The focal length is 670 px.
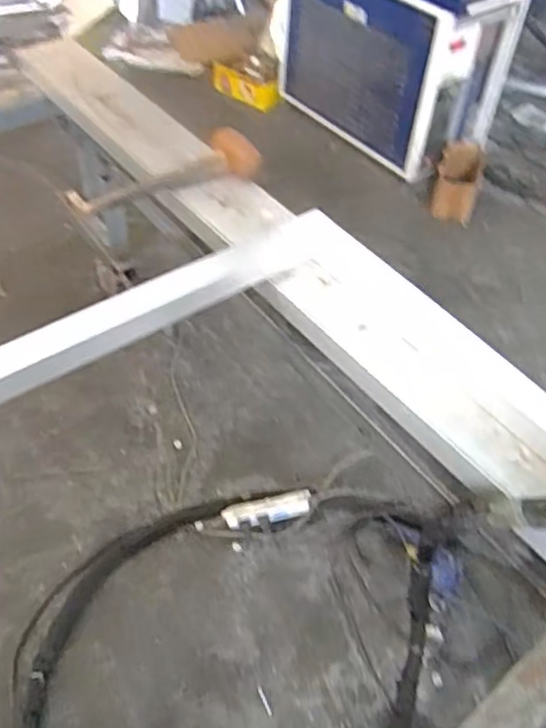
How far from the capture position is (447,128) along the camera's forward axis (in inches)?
82.71

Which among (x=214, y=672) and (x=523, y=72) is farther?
(x=523, y=72)

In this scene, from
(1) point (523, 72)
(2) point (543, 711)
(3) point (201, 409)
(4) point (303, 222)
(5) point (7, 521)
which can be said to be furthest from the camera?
(1) point (523, 72)

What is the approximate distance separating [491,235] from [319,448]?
3.070 feet

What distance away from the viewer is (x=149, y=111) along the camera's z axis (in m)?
1.41

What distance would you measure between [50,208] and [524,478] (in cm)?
164.2

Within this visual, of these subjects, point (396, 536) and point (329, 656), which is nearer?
point (329, 656)

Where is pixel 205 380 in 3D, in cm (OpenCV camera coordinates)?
(-17.1, 3.9, 169.8)

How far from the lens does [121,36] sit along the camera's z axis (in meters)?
2.61

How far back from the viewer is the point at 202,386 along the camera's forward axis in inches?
66.40

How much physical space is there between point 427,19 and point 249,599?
1577mm

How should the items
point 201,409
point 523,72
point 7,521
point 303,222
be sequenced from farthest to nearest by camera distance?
1. point 523,72
2. point 201,409
3. point 7,521
4. point 303,222

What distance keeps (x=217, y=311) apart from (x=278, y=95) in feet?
3.37

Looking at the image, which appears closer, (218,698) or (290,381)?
(218,698)

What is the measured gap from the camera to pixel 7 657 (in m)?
1.27

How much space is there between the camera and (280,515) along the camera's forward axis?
1459 millimetres

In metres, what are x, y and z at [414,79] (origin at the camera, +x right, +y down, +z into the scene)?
(0.423, -0.857, 1.966)

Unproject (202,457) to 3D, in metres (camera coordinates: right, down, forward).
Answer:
(-0.165, 0.214, 1.571)

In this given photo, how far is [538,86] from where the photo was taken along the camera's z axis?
247.5 centimetres

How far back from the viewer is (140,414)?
165.1 cm

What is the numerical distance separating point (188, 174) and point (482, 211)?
114.4 cm

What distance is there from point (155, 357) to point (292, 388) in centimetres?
36.4

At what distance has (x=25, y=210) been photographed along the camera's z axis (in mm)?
2032
